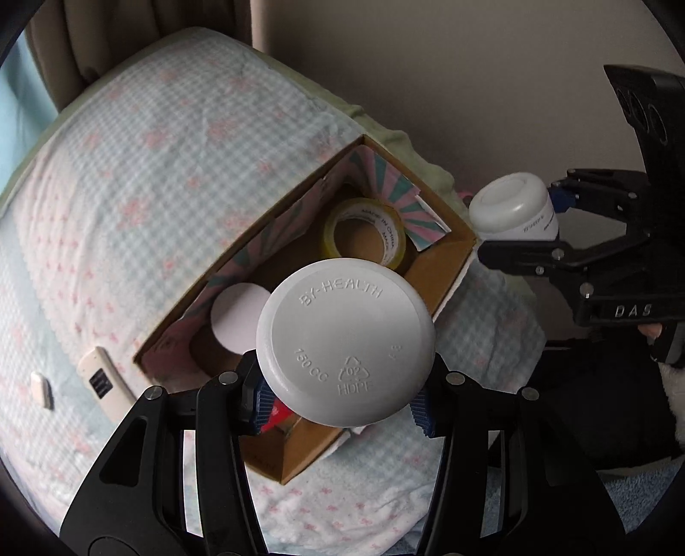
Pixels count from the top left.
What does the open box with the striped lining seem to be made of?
It seems to be made of brown cardboard.
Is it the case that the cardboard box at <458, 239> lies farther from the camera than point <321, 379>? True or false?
true
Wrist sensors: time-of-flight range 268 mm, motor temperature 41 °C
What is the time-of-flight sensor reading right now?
The time-of-flight sensor reads 268 mm.
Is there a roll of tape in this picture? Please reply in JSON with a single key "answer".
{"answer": "yes"}
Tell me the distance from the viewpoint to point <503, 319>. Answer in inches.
about 14.1 inches
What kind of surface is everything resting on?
A bed-like surface with patterned fabric
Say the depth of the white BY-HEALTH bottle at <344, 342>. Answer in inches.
about 2.8 inches
